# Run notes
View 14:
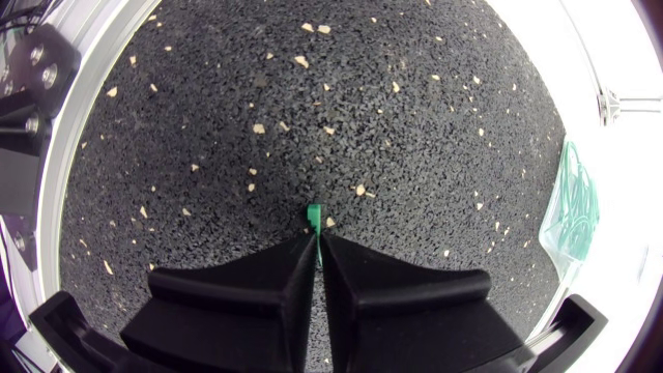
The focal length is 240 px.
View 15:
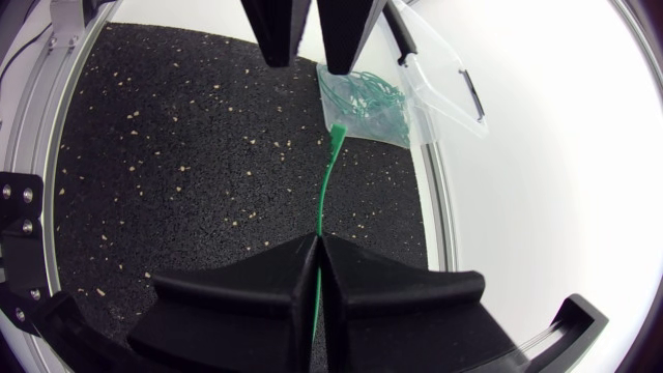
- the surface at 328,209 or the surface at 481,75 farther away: The surface at 481,75
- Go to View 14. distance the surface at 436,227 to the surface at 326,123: 8.9 centimetres
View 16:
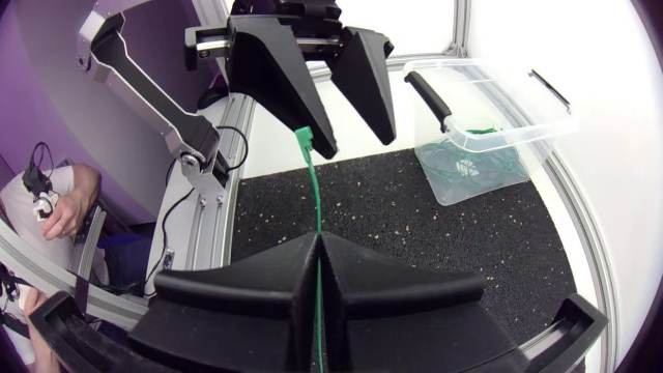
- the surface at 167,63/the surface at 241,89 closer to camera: The surface at 241,89
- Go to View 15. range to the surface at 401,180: 43.7 centimetres
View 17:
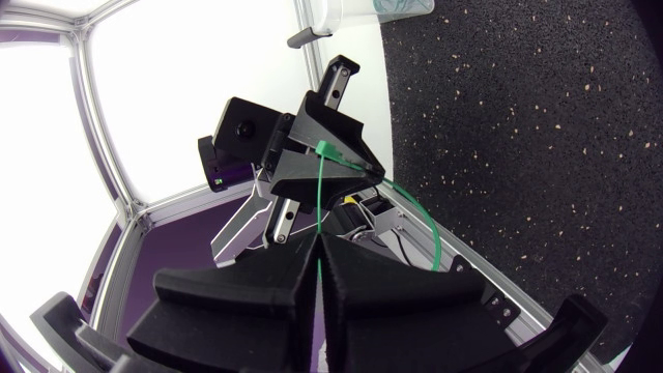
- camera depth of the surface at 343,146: 11.1 centimetres
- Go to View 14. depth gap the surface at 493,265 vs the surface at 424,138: 2.5 centimetres
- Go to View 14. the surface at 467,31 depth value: 12.2 centimetres
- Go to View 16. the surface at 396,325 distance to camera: 3.5 centimetres
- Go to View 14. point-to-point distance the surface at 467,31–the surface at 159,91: 19.9 centimetres
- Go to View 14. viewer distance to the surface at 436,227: 12.8 centimetres
